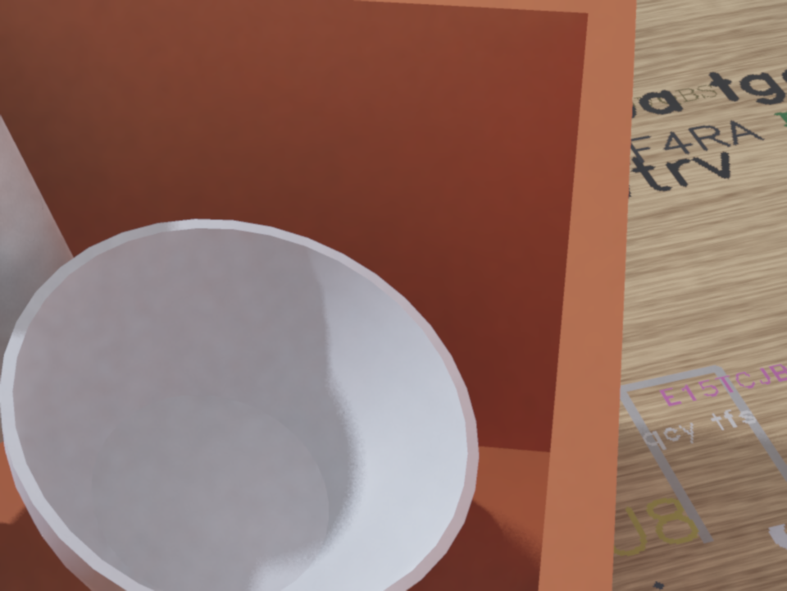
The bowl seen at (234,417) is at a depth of 17.5 in.
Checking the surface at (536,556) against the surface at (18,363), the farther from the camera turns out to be the surface at (536,556).
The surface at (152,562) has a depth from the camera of 16.1 in.
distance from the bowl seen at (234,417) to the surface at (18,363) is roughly 3.0 in
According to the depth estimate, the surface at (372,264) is 19.7 in from the camera.
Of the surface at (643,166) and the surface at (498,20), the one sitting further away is the surface at (643,166).
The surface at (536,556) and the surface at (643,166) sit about 8.7 in from each other.
